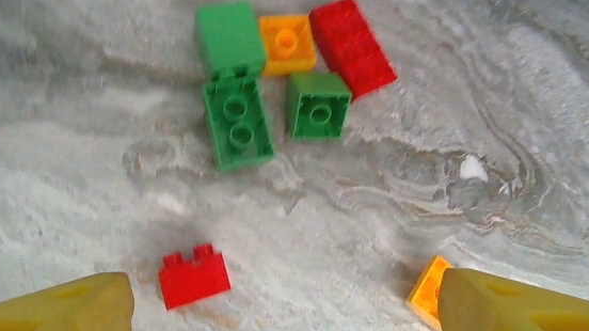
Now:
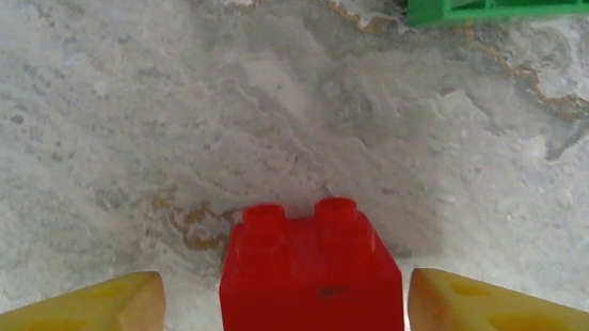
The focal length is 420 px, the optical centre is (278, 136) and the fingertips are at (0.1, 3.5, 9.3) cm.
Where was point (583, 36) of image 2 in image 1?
[285, 165]
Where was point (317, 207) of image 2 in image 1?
[194, 252]
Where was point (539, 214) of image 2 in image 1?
[289, 237]
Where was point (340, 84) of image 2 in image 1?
[196, 199]
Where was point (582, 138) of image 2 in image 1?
[297, 203]
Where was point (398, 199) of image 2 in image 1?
[229, 242]
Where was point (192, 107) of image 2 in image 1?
[136, 219]
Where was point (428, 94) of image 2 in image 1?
[232, 196]
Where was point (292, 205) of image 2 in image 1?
[183, 253]
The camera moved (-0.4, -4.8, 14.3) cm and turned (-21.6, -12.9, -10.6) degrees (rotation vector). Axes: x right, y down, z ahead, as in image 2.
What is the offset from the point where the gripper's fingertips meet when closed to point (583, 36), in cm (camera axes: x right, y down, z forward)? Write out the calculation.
In image 1: (285, 165)
Lens distortion: small
With the camera's turn undone = (285, 165) rotated by (21.6, 12.9, 10.6) degrees = (394, 11)
Parallax in x = 394 - 583 = -189 px
Pixels from centre = 394 - 278 = 116 px
Depth = (focal length * move right - pixels from centre * move ahead) / parallax = (420 * (-0.4) - 116 * 14.3) / (-189) = (-168 - 1658.8) / (-189) = -1826.8 / (-189) = 9.7 cm
Right of the camera = (x - centre x) * depth / focal length = (583 - 278) * 9.7 / 420 = 7.0 cm
Down from the camera = (y - centre y) * depth / focal length = (36 - 136) * 9.7 / 420 = -2.3 cm
Offset = (right, down, depth) - fingertips = (7.0, -2.3, 9.7) - (0.1, 3.5, 9.3) = (6.9, -5.8, 0.4) cm
Between the fingers? no
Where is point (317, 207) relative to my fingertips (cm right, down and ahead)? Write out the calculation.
In image 1: (194, 252)
Lens distortion: small
With the camera's turn undone = (194, 252) rotated by (21.6, 12.9, 10.6) degrees = (287, 82)
Parallax in y = 82 - 207 = -125 px
Pixels from centre = 82 - 136 = -54 px
Depth = (focal length * move down - pixels from centre * move ahead) / parallax = (420 * (-4.8) - (-54) * 14.3) / (-125) = (-2016 - (-772.2)) / (-125) = -1243.8 / (-125) = 10.0 cm
Right of the camera = (x - centre x) * depth / focal length = (317 - 278) * 10.0 / 420 = 0.9 cm
Down from the camera = (y - centre y) * depth / focal length = (207 - 136) * 10.0 / 420 = 1.7 cm
Offset = (right, down, depth) - fingertips = (0.9, 1.7, 10.0) - (0.1, 3.5, 9.3) = (0.8, -1.8, 0.7) cm
Between the fingers? maybe
